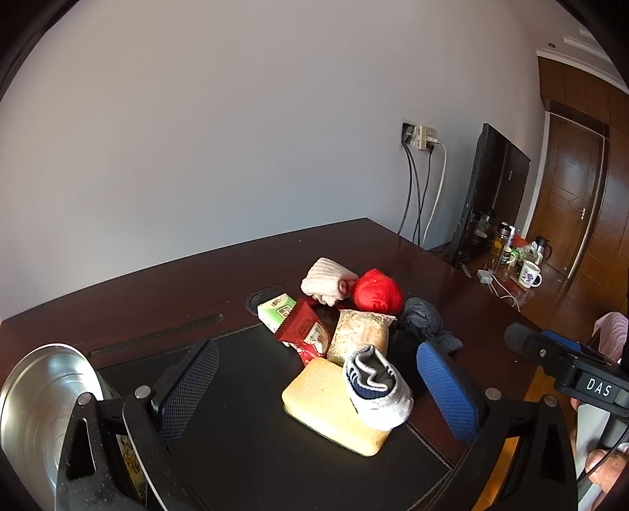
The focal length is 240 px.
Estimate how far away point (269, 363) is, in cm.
27.5
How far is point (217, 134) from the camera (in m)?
0.392
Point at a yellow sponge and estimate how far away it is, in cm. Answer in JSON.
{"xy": [334, 409], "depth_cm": 19.8}
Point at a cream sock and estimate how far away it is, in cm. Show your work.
Location: (326, 280)
Edges: (318, 301), (339, 264)
Apparent size = sqrt((339 - 318)^2 + (301 - 264)^2) = 43 px
Real size ≈ 6.4 cm
Depth = focal length * real size / apparent size = 240 * 6.4 / 43 = 35.7 cm
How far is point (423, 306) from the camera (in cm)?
29.4
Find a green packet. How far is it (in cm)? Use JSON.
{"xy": [275, 311], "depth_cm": 31.7}
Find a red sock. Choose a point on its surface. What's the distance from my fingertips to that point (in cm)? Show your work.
Where the fingertips would meet: at (315, 332), depth ≈ 13.1 cm
Red sock: at (377, 294), depth ≈ 30.7 cm
Ahead = object depth - fingertip depth = 30.7 - 13.1 = 17.6 cm
Right of the fingertips ≈ 8.1 cm
Down from the fingertips ≈ -0.3 cm
Distance = sqrt(ahead^2 + right^2 + down^2) = sqrt(17.6^2 + 8.1^2 + (-0.3)^2) = 19.4 cm
